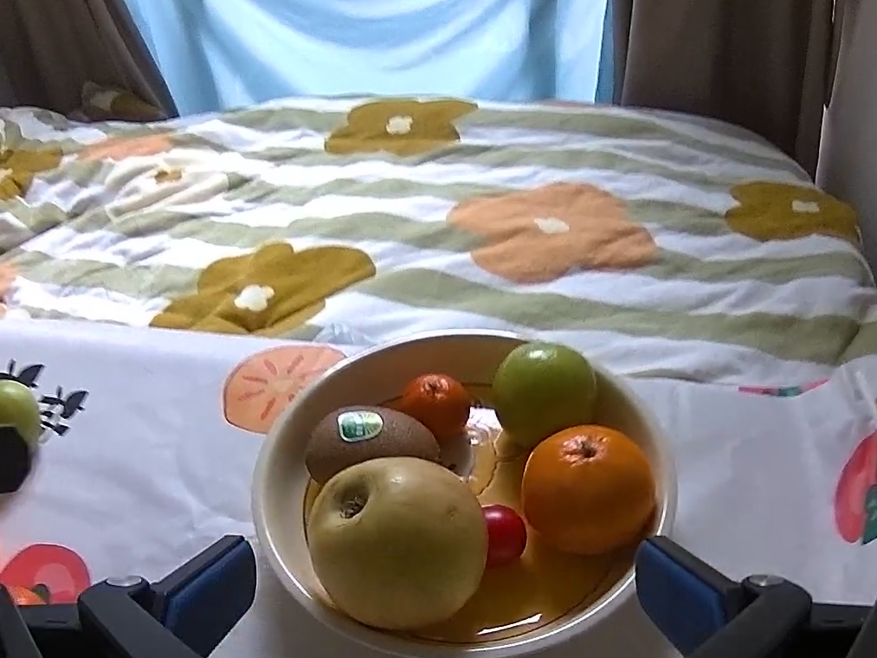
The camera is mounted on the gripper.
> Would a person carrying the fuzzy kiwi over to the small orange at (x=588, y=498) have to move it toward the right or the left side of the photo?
right
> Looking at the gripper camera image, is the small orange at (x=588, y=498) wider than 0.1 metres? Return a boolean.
False
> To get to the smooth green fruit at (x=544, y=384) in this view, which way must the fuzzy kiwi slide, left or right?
right
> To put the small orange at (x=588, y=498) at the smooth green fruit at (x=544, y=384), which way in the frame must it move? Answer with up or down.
up
